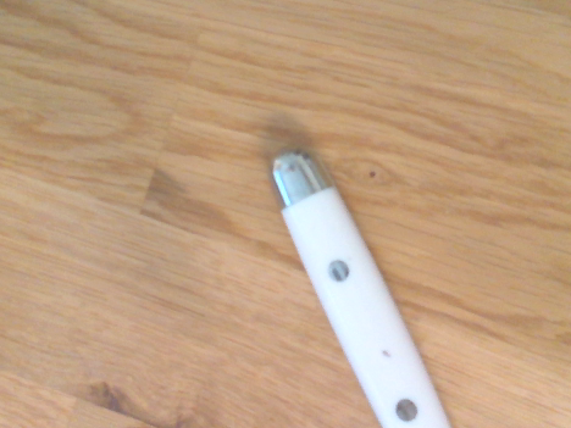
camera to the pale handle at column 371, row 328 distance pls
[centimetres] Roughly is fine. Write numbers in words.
Eighteen centimetres
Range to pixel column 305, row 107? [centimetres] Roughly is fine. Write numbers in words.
Twenty centimetres
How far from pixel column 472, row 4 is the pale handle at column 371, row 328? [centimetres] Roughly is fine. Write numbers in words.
Nine centimetres
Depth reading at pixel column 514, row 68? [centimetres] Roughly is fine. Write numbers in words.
Nineteen centimetres
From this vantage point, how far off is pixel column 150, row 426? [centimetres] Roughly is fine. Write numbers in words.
Twenty centimetres
